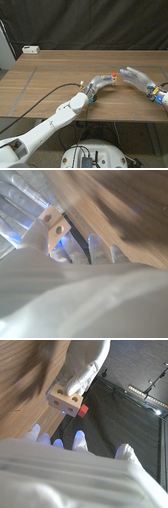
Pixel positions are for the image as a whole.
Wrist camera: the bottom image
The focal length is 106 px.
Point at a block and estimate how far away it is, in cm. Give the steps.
Position in the image: (65, 399)
Edges: (49, 392), (79, 407)
Span in the image = √((79 − 49)² + (407 − 392)²) = 34 px
Actual span ≈ 6.3 cm
Depth = focal length × actual span ÷ span in the image = 106 × 6.3 ÷ 34 = 19.6 cm
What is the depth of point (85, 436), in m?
0.792
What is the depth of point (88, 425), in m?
0.842
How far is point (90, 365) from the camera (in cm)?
20.6
